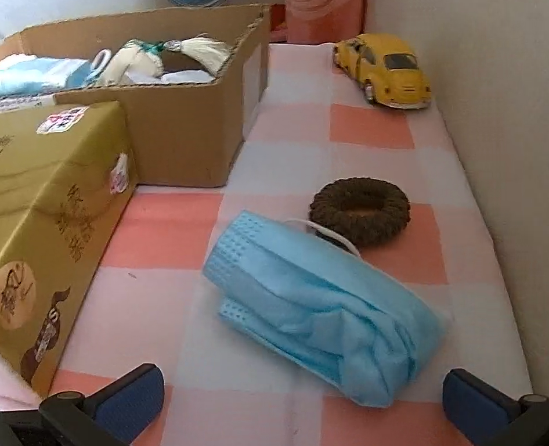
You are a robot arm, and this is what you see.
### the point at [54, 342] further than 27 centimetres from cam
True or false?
false

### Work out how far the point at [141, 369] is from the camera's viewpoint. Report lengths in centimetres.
12.1 centimetres

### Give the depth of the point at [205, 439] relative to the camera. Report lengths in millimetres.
132 millimetres

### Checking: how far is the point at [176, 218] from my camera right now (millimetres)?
218 millimetres

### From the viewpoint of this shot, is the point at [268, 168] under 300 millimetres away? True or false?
true

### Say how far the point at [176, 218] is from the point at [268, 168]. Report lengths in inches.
2.4 inches

